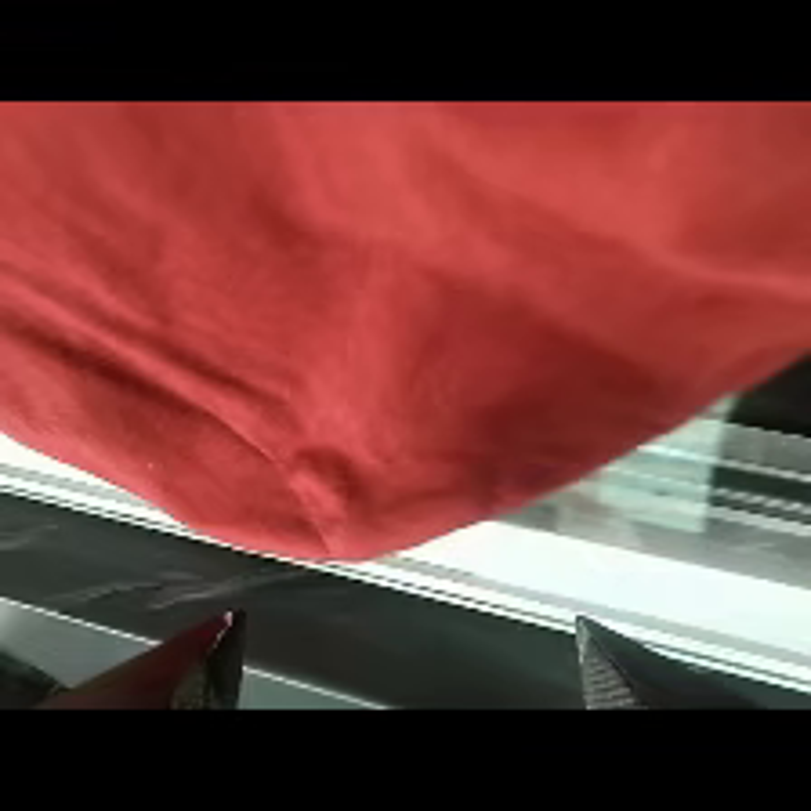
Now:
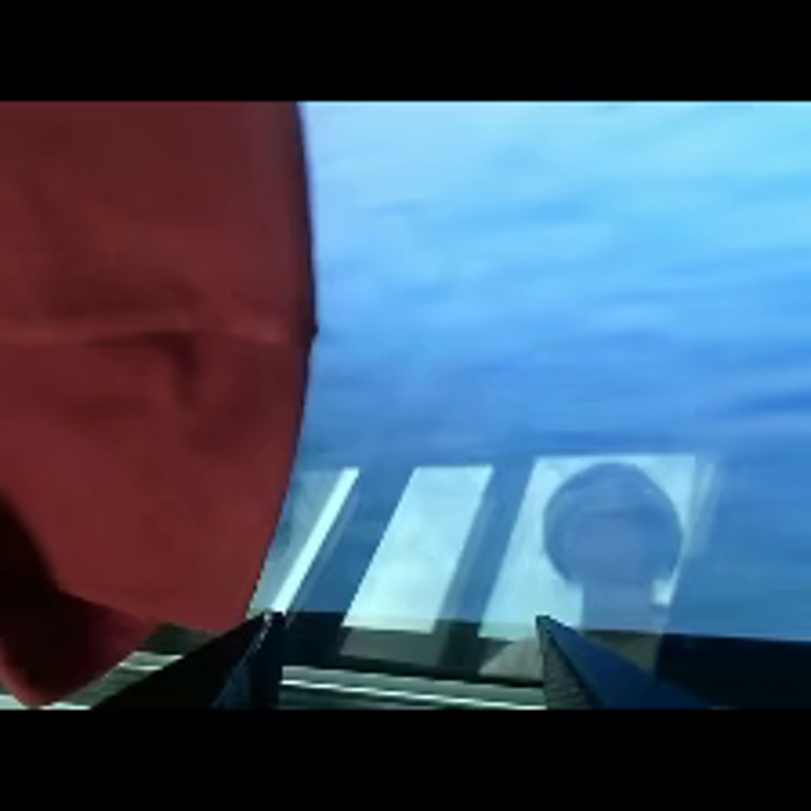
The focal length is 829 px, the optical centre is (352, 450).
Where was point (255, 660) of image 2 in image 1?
on the gripper
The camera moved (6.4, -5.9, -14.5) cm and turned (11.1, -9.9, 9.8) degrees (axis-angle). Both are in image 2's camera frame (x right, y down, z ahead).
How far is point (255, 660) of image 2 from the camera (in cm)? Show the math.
Match in image 1: it moves with the camera, so can't triangulate
Depth by eye ≈ 17.0 cm
